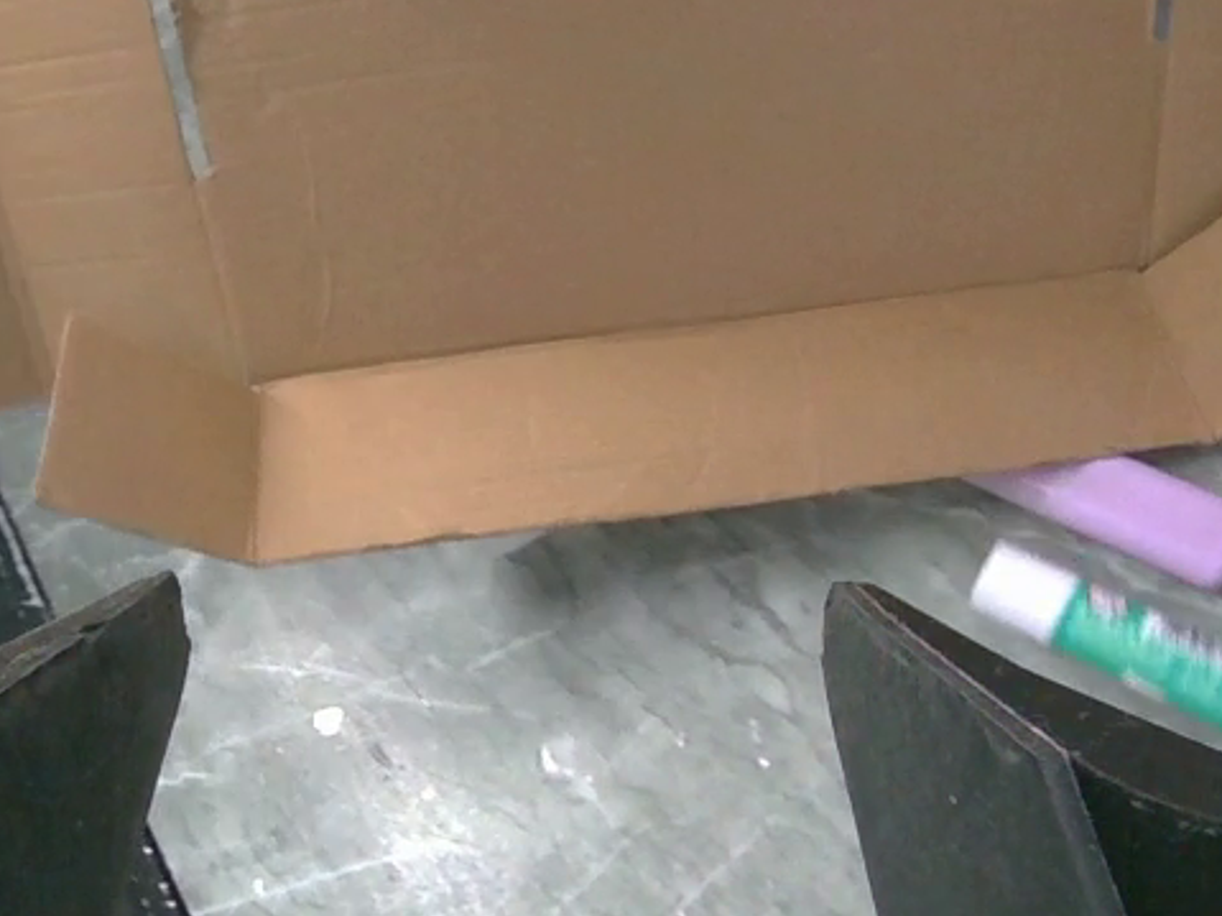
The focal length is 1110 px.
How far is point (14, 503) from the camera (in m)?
0.45
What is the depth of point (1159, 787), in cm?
7.7
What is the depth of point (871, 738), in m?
0.13
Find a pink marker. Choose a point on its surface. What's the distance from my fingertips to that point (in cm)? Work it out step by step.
Where the fingertips would meet: at (502, 611), depth ≈ 14.9 cm
Pink marker: at (1116, 501), depth ≈ 28.3 cm
Ahead = object depth - fingertip depth = 28.3 - 14.9 = 13.4 cm
Right of the fingertips ≈ 15.2 cm
Down from the fingertips ≈ -1.1 cm
Straight-line distance = sqrt(ahead^2 + right^2 + down^2) = sqrt(13.4^2 + 15.2^2 + (-1.1)^2) = 20.3 cm
